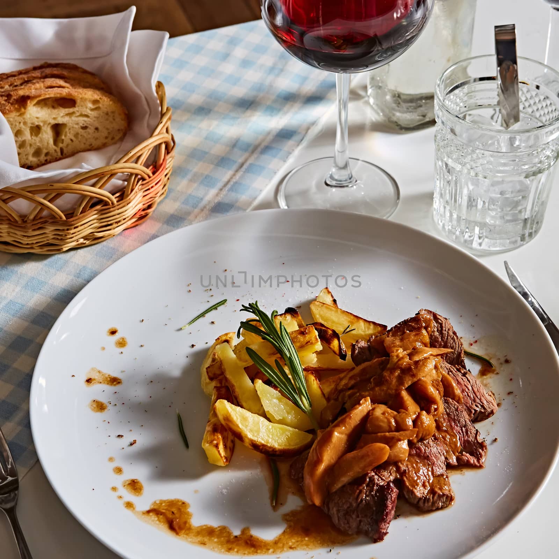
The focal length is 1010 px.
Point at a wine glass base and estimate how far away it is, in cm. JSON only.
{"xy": [343, 198], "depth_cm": 69.5}
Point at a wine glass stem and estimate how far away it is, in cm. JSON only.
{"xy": [341, 148], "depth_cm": 67.7}
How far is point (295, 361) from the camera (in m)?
0.52
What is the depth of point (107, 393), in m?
0.56
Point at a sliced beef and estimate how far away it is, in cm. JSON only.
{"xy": [412, 338], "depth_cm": 53.1}
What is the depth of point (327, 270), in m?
0.62
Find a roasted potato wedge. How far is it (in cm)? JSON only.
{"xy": [261, 432], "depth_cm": 51.1}
